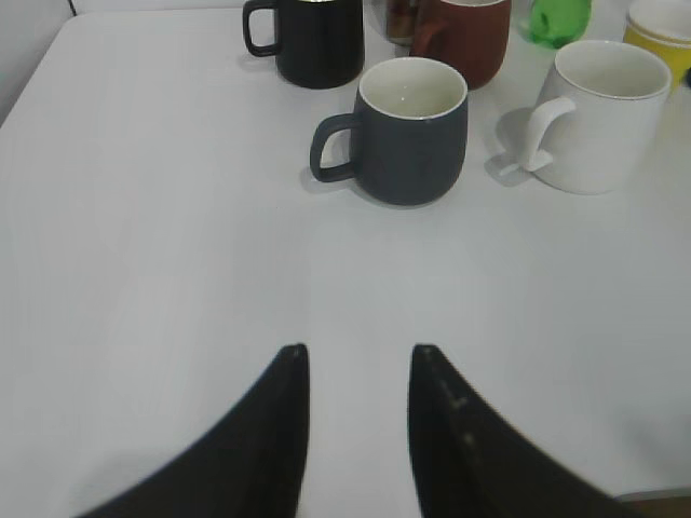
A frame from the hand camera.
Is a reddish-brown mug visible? Yes.
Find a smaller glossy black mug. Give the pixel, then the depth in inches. (319, 42), 19.2 inches
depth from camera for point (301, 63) 19.8 inches.
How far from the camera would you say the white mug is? 14.5 inches.
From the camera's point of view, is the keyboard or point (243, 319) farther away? I can't answer that: there isn't a keyboard in the photo.
